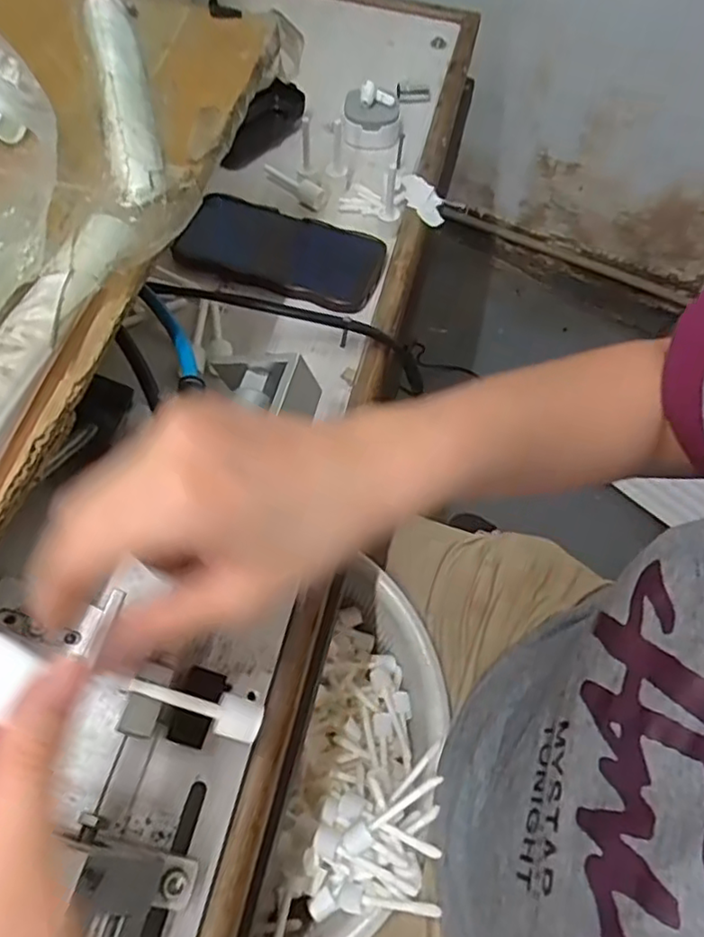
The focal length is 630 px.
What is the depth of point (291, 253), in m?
0.516
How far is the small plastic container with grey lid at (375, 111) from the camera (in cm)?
59.9
